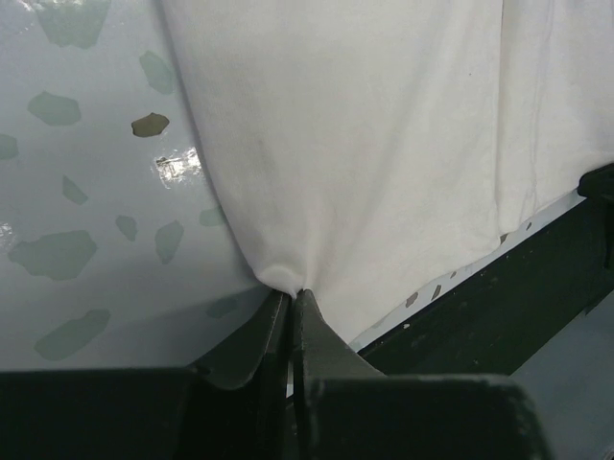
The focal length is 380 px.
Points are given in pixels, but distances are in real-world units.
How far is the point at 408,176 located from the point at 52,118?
132 millimetres

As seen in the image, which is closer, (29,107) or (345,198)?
(29,107)

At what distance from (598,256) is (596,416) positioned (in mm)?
252

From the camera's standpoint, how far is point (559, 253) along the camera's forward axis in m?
0.279

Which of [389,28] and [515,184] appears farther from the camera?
[515,184]

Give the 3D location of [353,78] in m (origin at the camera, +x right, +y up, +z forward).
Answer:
(0.015, 0.058, 0.139)

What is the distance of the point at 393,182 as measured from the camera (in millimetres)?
164

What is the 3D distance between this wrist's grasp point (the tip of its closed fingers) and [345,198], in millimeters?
44

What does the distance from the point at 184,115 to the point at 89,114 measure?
2.5 centimetres

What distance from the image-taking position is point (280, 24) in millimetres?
118

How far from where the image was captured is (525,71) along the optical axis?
190 mm

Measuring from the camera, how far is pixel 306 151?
0.450 feet

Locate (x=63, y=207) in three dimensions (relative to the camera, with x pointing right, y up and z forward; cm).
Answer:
(-6.9, 0.7, 10.2)

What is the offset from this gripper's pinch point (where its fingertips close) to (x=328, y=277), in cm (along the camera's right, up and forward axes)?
(1.5, 0.6, 0.8)

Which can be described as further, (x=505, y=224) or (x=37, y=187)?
(x=505, y=224)

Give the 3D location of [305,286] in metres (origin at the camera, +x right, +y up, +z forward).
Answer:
(-0.003, -0.021, 0.149)

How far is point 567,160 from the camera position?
0.234 metres

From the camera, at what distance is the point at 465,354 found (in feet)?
0.795

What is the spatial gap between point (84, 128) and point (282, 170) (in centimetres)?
6.1

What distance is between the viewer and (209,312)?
137 millimetres

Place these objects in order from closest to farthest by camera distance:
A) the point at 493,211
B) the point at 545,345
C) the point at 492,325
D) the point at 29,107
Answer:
the point at 29,107
the point at 493,211
the point at 492,325
the point at 545,345

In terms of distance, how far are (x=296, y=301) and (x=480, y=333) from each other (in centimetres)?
17.2

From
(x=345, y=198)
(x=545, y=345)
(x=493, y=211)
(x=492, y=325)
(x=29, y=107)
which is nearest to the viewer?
(x=29, y=107)

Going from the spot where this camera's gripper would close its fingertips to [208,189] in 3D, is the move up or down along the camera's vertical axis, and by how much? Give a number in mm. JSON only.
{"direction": "up", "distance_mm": 39}

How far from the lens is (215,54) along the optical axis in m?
0.110

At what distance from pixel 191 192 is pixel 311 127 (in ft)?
0.159

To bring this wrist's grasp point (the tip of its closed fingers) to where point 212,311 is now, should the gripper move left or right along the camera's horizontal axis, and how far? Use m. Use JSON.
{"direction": "left", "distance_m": 0.029}
